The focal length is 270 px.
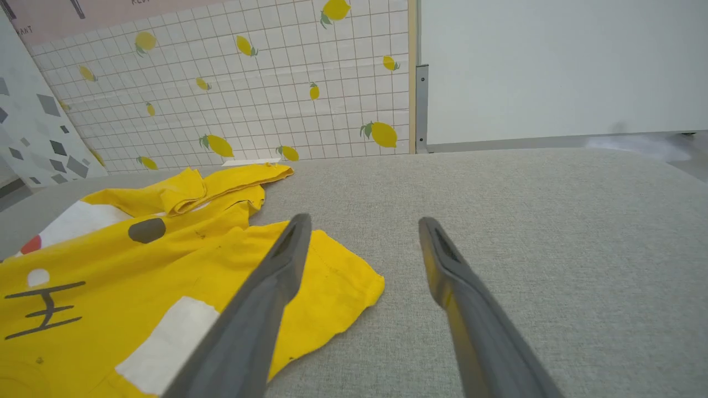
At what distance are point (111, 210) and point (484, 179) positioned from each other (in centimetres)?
41.4

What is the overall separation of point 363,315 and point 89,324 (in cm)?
21.1

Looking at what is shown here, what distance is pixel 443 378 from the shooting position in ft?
0.486

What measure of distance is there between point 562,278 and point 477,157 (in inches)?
8.39

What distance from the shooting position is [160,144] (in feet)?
3.260

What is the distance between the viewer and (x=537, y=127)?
97.8 centimetres

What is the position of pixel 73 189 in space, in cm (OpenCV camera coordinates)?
(-47.3, -1.6, 43.8)

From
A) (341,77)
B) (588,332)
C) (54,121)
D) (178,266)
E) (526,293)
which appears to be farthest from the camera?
(54,121)

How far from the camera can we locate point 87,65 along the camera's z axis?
0.845 meters

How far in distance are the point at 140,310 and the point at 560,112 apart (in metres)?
1.213

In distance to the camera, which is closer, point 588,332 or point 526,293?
point 588,332

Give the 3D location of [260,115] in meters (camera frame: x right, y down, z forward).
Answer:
(-0.309, -0.274, 0.887)

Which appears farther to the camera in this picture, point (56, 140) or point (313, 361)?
point (56, 140)

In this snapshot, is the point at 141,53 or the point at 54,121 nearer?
the point at 141,53

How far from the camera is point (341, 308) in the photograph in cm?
18.7

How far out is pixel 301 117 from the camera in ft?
2.870

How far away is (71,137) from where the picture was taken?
3.333 ft

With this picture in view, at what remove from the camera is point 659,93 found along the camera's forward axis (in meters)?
0.863

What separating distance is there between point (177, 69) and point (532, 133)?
1.224 meters

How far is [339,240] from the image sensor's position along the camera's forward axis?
0.246 m

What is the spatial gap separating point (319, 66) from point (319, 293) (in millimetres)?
743

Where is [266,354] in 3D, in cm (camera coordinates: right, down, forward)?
(-2.2, 3.8, 6.7)

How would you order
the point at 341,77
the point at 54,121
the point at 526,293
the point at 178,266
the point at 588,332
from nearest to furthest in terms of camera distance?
the point at 588,332, the point at 526,293, the point at 178,266, the point at 341,77, the point at 54,121
